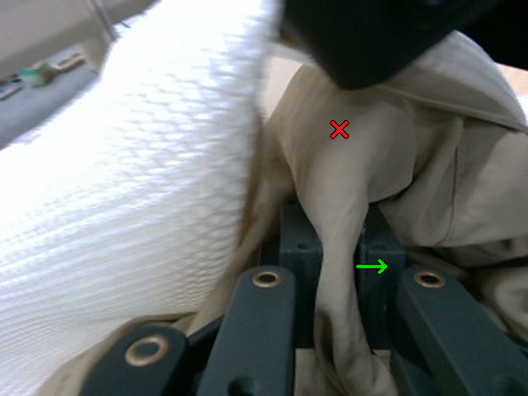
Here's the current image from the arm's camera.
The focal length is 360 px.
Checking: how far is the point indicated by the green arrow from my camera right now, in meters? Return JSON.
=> {"result_m": 0.073}
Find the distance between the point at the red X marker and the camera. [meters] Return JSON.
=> {"result_m": 0.079}
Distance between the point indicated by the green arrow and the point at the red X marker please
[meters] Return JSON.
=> {"result_m": 0.031}
